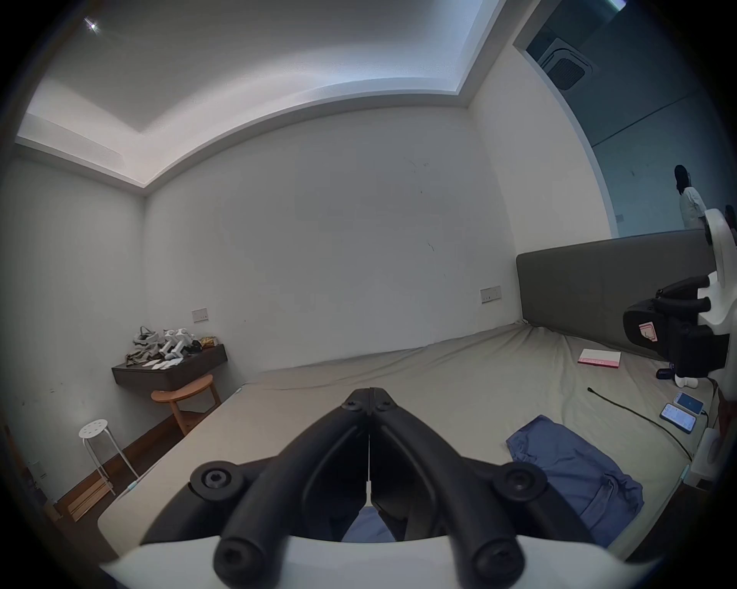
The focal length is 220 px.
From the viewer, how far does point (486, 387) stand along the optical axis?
2.422 ft

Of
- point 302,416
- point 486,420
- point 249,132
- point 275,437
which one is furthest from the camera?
point 249,132

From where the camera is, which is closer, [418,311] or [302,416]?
[302,416]

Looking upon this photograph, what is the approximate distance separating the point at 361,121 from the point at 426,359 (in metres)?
1.746

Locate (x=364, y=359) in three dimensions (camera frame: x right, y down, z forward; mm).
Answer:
(-28, 405, 1346)

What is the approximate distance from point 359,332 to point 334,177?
3.503 ft

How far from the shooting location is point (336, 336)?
1404mm

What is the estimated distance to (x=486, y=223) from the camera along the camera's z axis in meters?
1.368

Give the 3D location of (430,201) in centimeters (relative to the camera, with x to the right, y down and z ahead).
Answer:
(41.7, -64.4, 136.0)

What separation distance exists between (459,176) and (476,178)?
0.477 feet

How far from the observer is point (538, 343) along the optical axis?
953 mm

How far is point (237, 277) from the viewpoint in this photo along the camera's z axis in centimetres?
137.9

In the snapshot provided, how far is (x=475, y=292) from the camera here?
1.393 m

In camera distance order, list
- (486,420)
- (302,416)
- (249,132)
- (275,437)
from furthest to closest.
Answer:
(249,132)
(302,416)
(275,437)
(486,420)

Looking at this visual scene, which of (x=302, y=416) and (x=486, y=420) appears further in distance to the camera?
(x=302, y=416)

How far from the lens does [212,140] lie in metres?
1.168

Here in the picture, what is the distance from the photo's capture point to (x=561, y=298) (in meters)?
0.940

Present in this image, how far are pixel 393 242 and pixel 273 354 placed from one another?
112.8cm

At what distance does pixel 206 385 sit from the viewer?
3.104 ft

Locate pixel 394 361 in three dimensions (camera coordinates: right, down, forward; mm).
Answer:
(147, 387, 1236)

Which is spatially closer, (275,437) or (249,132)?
(275,437)

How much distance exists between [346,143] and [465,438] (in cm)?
179.2

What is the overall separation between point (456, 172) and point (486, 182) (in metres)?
0.252
